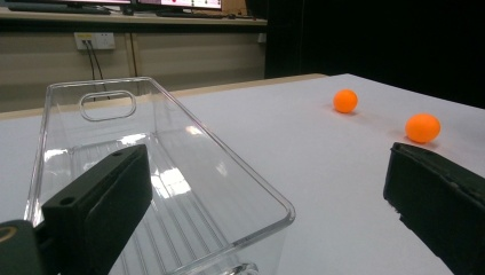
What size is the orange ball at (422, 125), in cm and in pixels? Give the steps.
True size ~ 3.9 cm
Opposite edges: (422, 114), (422, 142)
Size in the image = 142 - 114 = 28 px
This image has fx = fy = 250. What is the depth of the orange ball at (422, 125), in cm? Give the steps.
Distance from the camera = focal length * true size / size in the image = 250 * 3.9 / 28 = 34.8 cm
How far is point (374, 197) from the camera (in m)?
0.239
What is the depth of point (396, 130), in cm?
38.1
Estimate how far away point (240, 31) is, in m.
1.619
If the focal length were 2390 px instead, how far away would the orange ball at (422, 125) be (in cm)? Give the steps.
Distance from the camera = focal length * true size / size in the image = 2390 * 3.9 / 28 = 332.9 cm
